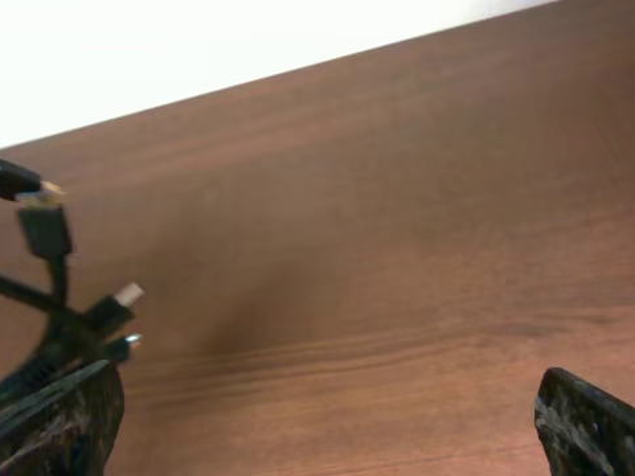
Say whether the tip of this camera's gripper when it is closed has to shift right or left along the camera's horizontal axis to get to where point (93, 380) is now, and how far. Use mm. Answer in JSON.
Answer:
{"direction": "left", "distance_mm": 48}

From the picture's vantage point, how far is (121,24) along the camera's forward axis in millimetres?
524

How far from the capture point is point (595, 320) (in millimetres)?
322

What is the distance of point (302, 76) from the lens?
22.78 inches

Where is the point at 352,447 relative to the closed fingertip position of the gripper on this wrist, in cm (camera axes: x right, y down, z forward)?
(2.3, 12.1, 22.1)

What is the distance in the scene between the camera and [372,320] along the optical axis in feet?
1.203

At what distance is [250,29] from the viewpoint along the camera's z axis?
54.3cm

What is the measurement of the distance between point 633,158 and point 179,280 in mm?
456

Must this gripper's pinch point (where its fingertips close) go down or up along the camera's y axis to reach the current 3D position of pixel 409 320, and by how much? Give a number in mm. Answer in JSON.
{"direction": "down", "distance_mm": 35}

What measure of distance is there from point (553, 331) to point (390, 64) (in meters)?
0.383

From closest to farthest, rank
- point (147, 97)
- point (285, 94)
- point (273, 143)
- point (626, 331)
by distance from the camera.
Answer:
point (626, 331)
point (273, 143)
point (285, 94)
point (147, 97)

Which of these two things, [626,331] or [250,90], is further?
[250,90]

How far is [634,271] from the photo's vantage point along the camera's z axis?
33.4 cm

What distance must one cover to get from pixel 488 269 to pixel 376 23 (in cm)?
36.2

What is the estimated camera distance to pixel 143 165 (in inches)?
21.81

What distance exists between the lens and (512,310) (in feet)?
1.121

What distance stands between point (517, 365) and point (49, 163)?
630 millimetres

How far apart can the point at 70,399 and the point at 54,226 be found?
0.115 m

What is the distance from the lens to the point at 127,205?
52.0cm

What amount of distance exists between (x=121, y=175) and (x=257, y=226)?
223 mm

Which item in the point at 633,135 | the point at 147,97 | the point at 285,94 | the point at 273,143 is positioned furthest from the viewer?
the point at 147,97

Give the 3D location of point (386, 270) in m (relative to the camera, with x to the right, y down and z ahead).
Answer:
(0.063, 0.029, 0.389)

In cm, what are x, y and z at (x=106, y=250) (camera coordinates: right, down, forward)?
(-23.6, 1.4, 48.8)

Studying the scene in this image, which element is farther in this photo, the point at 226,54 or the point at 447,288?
the point at 226,54

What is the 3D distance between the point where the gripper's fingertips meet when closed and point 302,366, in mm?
274

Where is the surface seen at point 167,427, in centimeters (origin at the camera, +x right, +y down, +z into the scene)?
(-12.4, 15.7, 35.9)

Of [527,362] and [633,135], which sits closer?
[527,362]
